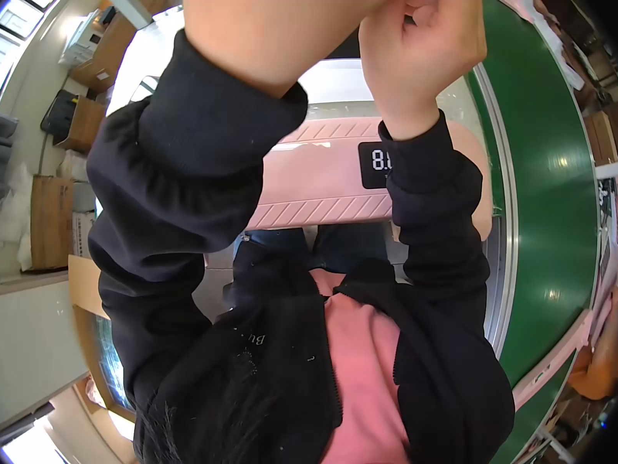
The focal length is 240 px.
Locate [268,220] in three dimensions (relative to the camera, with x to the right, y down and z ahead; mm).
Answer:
(-49, -15, 288)

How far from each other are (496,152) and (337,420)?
0.48 metres

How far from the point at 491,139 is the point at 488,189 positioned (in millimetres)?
132

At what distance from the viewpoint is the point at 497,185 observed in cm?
33.2

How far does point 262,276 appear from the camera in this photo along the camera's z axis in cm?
42.9

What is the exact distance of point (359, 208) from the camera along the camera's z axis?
0.934ft

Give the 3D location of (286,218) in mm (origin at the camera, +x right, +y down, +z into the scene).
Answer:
(-27, -17, 288)

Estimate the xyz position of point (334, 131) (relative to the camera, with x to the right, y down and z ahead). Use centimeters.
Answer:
(3.3, -12.4, 27.5)

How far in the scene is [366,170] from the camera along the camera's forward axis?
280 mm

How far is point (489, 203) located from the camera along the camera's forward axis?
0.946ft

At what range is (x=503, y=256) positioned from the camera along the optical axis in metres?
0.34

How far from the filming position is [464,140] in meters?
0.27

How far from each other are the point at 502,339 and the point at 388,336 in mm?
366

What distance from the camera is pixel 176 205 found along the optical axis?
0.08 metres

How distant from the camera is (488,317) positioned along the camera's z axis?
14.63 inches
